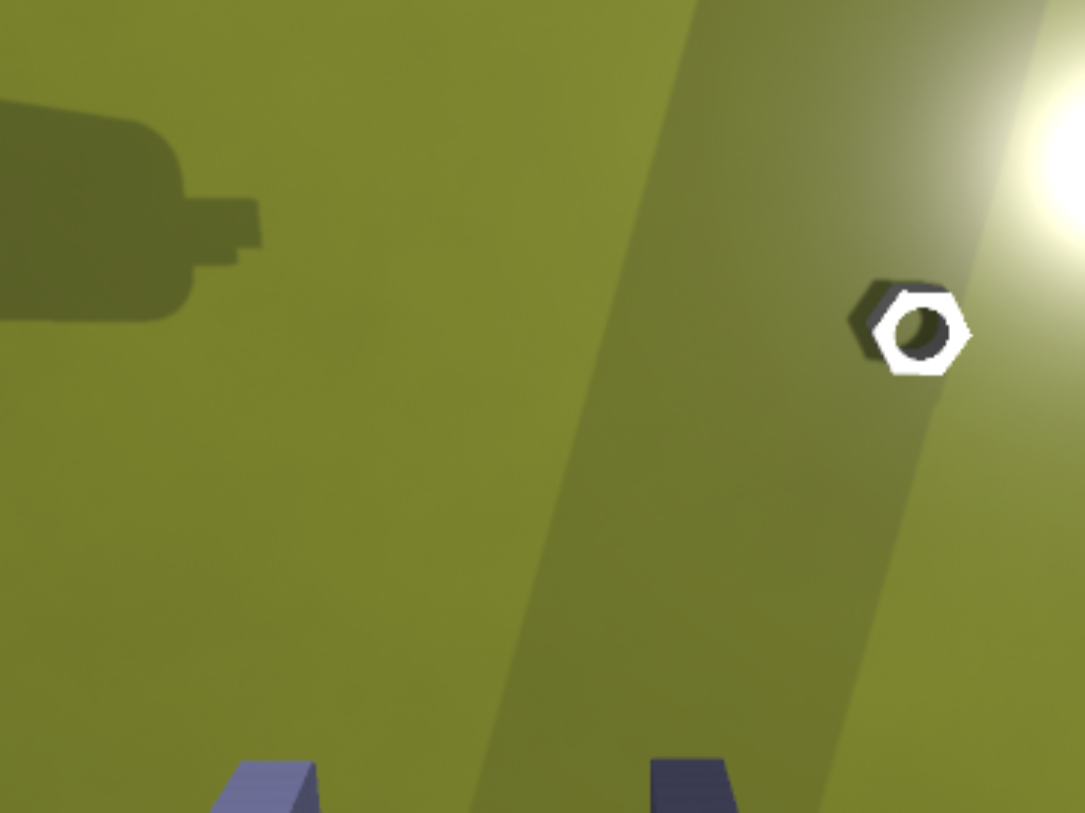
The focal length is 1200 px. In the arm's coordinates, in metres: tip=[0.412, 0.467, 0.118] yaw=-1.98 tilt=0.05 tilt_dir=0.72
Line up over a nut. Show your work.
Nut: pixel (929, 353)
Spot straight below the gripper: (589, 311)
Error right in the image ≈ 0.079 m
Error up in the image ≈ -0.008 m
Image right, in the arm's axes = (cos(yaw), sin(yaw)) = (cos(-1.98), sin(-1.98)) = (-0.398, -0.917)
Image up, in the arm's axes = (-sin(yaw), cos(yaw)) = (0.917, -0.398)
Move = error right × image right + error up × image up = 0.079 × (-0.398, -0.917) + (-0.008) × (0.917, -0.398) = (-0.039, -0.069) m
Goal = tip + move = (0.412, 0.467) + (-0.039, -0.069) = (0.373, 0.398) m
Distance to move = √((-0.039)² + (-0.069)²) = 0.079 m
Lined up to begin with (within 0.02 m)? 0.079 ≥ 0.02, so no
